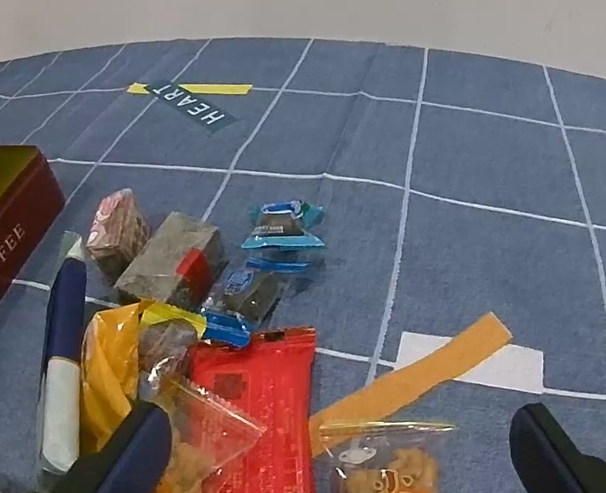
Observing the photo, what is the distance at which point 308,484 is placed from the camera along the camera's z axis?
0.556ft

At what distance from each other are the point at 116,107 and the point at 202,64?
0.345 ft

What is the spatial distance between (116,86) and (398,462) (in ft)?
1.517

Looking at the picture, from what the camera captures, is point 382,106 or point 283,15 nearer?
point 382,106

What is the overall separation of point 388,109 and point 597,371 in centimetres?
26.3

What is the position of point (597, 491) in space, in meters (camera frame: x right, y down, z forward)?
(0.051, 0.043, 0.063)

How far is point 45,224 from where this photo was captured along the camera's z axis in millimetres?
310

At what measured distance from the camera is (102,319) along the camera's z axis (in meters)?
0.197

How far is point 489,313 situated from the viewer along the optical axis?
0.755 ft

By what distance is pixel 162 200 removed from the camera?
319mm

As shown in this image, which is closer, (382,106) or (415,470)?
(415,470)

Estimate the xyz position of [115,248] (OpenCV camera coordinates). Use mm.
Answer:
(-105, 0, 250)

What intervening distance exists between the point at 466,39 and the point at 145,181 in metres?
0.349

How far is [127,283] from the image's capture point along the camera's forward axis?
0.768 feet

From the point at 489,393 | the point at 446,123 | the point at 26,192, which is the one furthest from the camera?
the point at 446,123

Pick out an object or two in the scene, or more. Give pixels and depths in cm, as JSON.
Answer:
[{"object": "red packet", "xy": [255, 450], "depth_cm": 18.0}, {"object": "orange paper strip", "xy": [425, 373], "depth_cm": 21.1}, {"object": "grey block snack", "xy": [178, 257], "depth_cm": 24.3}]

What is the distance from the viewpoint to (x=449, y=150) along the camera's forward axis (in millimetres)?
331

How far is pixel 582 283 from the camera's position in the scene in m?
0.237
